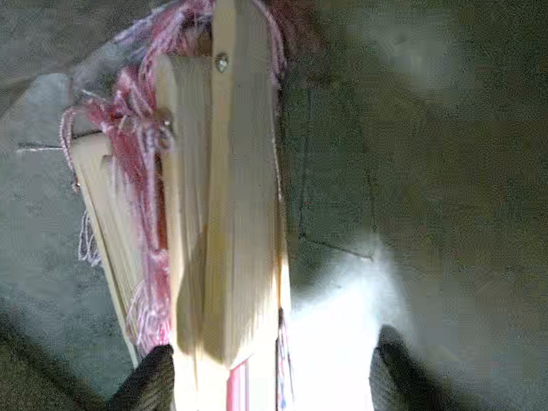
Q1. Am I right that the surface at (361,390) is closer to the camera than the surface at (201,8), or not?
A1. no

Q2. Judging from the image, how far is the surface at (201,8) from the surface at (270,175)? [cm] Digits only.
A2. 4.5

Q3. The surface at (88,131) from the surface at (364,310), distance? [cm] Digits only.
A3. 10.0

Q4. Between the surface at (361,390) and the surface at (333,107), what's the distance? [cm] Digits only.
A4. 8.1

